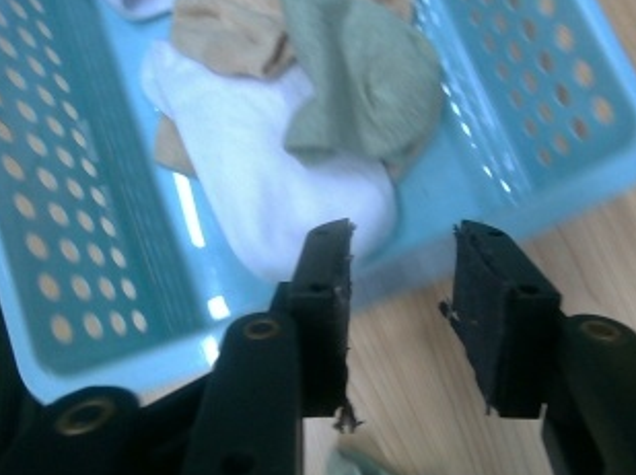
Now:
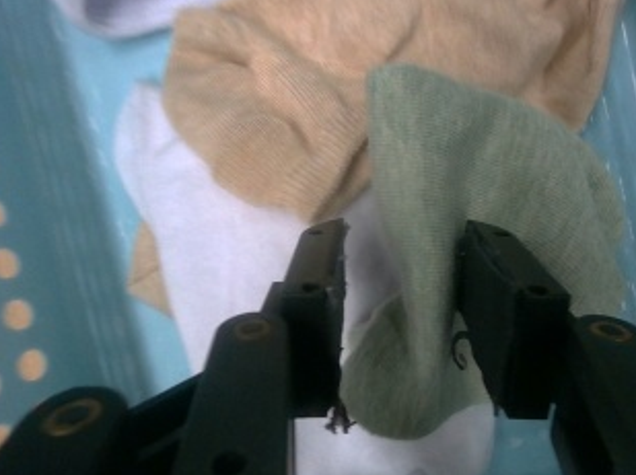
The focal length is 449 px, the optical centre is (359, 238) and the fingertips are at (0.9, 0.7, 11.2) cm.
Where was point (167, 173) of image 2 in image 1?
[176, 75]
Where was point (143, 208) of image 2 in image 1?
[162, 106]
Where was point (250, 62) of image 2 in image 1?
[219, 15]
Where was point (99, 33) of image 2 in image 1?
[128, 16]
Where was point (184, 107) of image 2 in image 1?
[184, 36]
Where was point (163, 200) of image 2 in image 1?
[174, 90]
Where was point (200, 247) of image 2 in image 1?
[200, 113]
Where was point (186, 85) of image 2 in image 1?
[184, 27]
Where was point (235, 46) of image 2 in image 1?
[210, 6]
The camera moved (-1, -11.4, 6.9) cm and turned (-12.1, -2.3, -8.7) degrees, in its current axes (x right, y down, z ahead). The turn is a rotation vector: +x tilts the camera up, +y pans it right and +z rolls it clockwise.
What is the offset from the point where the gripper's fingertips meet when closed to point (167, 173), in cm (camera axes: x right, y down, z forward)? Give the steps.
Same point in image 1: (176, 75)
Lens distortion: small
Without the rotation = (176, 75) rotated by (12.1, 2.3, 8.7) degrees = (214, -68)
Shift in y = -68 - 173 = -241 px
Pixels from centre = -68 - 238 = -306 px
Depth = (focal length · move down - pixels from centre · move ahead) / shift = (449 · (-11.4) - (-306) · 6.9) / (-241) = (-5118.6 - (-2111.4)) / (-241) = -3007.2 / (-241) = 12.5 cm
Right of the camera = (x - centre x) · depth / focal length = (167 - 359) · 12.5 / 449 = -5.3 cm
Down from the camera = (y - centre y) · depth / focal length = (173 - 238) · 12.5 / 449 = -1.8 cm
Offset = (right, down, depth) - fingertips = (-5.3, -1.8, 12.5) - (0.9, 0.7, 11.2) = (-6.2, -2.5, 1.3) cm
Between the fingers? no
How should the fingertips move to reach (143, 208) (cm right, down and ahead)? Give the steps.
Same point in image 1: (162, 106)
Lens distortion: small
Without the rotation = (162, 106) rotated by (12.1, 2.3, 8.7) degrees = (196, -33)
Shift in y = -33 - 208 = -241 px
Pixels from centre = -33 - 238 = -271 px
Depth = (focal length · move down - pixels from centre · move ahead) / shift = (449 · (-11.4) - (-271) · 6.9) / (-241) = (-5118.6 - (-1869.9)) / (-241) = -3248.7 / (-241) = 13.5 cm
Right of the camera = (x - centre x) · depth / focal length = (143 - 359) · 13.5 / 449 = -6.5 cm
Down from the camera = (y - centre y) · depth / focal length = (208 - 238) · 13.5 / 449 = -0.9 cm
Offset = (right, down, depth) - fingertips = (-6.5, -0.9, 13.5) - (0.9, 0.7, 11.2) = (-7.4, -1.6, 2.3) cm
Between the fingers? no
